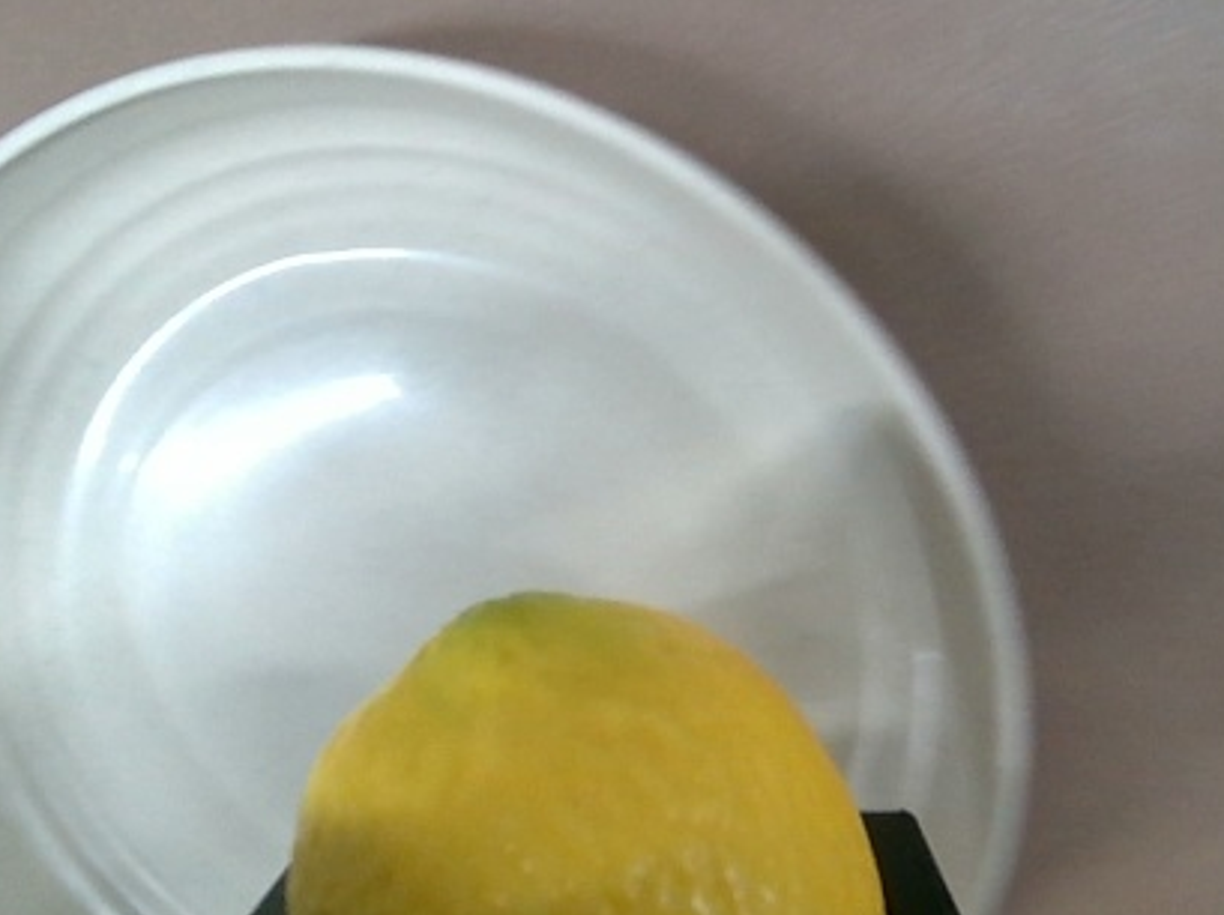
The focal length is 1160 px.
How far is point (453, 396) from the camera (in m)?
0.193
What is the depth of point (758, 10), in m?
0.176
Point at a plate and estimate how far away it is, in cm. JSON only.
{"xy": [288, 351], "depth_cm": 19.8}
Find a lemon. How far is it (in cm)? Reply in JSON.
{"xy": [588, 904], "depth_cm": 10.6}
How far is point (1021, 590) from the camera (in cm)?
19.2
